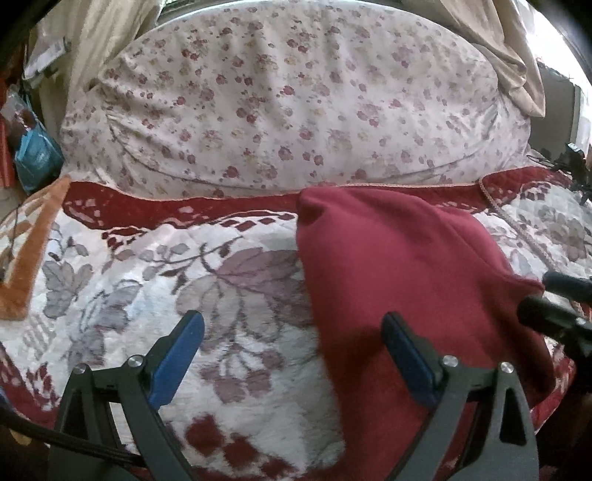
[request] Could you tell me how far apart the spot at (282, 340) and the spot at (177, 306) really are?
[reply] 11.1 centimetres.
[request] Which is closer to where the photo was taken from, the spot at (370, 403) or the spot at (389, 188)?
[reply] The spot at (370, 403).
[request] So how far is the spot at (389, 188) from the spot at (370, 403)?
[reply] 42.7 centimetres.
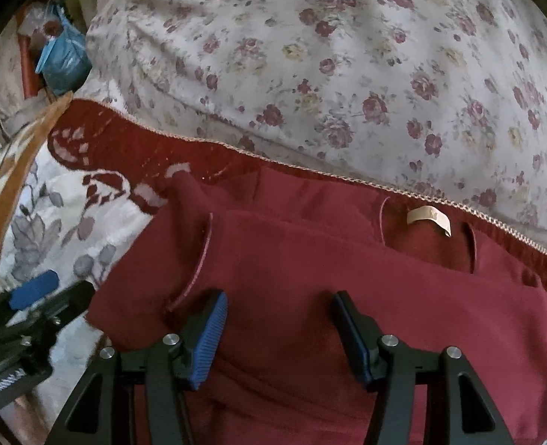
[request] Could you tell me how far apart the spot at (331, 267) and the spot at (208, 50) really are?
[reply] 30.1 centimetres.
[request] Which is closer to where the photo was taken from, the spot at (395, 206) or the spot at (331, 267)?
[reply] The spot at (331, 267).
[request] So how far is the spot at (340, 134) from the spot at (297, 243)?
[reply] 14.5 centimetres.
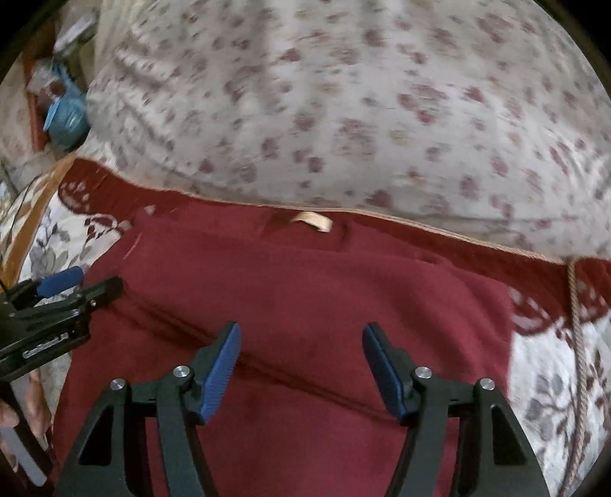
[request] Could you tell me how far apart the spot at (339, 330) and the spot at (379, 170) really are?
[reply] 19.9 centimetres.
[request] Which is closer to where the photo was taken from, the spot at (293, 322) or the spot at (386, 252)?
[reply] The spot at (293, 322).
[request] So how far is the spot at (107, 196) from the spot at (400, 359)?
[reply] 54.5 centimetres.
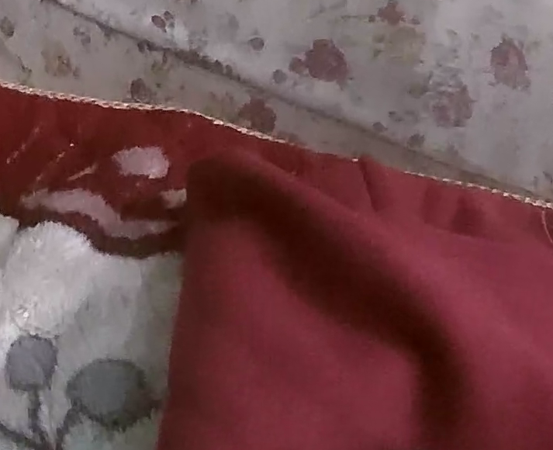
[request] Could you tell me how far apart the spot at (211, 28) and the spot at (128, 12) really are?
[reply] 5.4 centimetres.
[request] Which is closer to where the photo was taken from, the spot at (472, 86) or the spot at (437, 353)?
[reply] The spot at (437, 353).
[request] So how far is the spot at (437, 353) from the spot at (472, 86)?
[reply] 20.1 centimetres.
